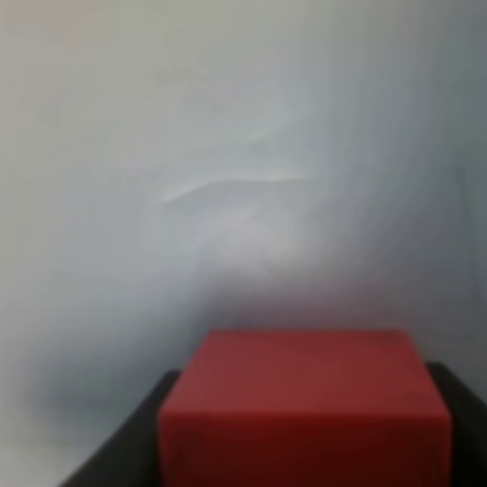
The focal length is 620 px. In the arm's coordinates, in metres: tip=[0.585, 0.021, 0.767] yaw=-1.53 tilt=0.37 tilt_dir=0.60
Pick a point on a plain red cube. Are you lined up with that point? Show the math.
Plain red cube: pixel (307, 402)
Where the gripper would land: (290, 398)
Error right in the image ≈ 0.005 m
Error up in the image ≈ 0.005 m
Image right, in the arm's axes = (cos(yaw), sin(yaw)) = (cos(-1.53), sin(-1.53)) = (0.041, -0.999)
Image up, in the arm's axes = (-sin(yaw), cos(yaw)) = (0.999, 0.041)
Move = error right × image right + error up × image up = 0.005 × (0.041, -0.999) + 0.005 × (0.999, 0.041) = (0.005, -0.005) m
Goal = tip + move = (0.585, 0.021) + (0.005, -0.005) = (0.590, 0.016) m
Length of the move = √(0.005² + (-0.005)²) = 0.007 m
Lined up (within 0.02 m)? 0.007 < 0.02, so yes
